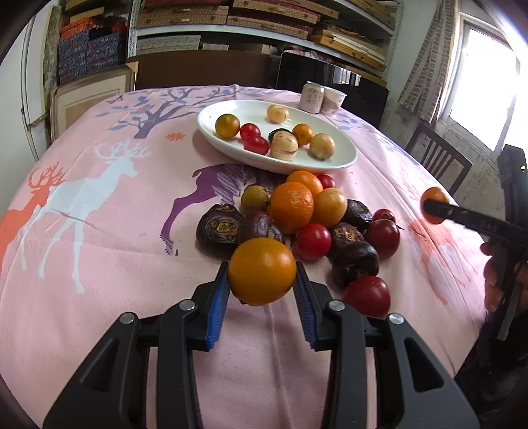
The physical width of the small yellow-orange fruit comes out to 3.6 cm.
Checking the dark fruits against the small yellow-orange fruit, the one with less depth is the small yellow-orange fruit.
